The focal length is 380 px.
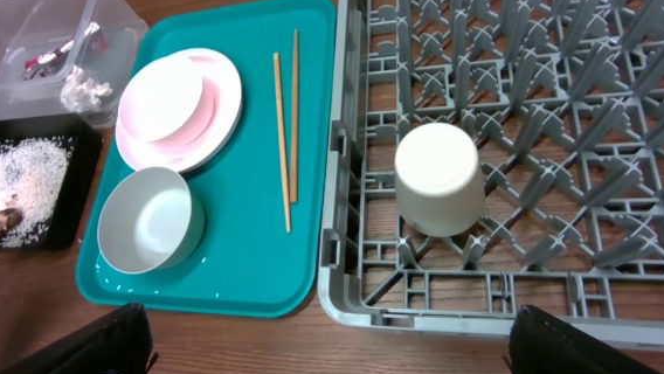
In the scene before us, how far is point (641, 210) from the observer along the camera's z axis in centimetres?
32.2

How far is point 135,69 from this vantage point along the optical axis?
54.2 cm

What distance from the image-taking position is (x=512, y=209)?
355 mm

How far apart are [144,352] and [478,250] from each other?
11.38 inches

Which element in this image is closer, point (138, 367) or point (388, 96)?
point (138, 367)

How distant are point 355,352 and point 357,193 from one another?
14.9 cm

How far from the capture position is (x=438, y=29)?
1.446 ft

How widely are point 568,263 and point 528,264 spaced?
3.4 cm

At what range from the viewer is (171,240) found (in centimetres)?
43.9

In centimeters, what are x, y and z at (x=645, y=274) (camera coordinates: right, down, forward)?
(25.1, 7.0, 30.3)

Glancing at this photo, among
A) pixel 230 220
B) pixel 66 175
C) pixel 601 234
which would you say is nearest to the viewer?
pixel 601 234

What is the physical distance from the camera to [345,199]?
0.326 meters

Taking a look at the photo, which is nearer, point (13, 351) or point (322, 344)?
point (322, 344)

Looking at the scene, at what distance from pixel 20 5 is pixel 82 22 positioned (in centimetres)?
20.7

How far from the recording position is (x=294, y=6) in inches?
20.13

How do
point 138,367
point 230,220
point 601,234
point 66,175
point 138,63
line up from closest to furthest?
point 138,367
point 601,234
point 230,220
point 66,175
point 138,63

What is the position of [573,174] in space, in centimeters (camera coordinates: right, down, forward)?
(22.3, -1.1, 34.9)

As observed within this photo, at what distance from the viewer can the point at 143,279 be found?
43.4 cm

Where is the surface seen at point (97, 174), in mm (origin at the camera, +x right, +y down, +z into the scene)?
(-321, -17, 512)

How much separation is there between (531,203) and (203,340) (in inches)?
13.80

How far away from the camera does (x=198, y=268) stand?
421 mm

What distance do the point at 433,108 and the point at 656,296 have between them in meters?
0.247

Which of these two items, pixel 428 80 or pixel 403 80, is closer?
pixel 403 80
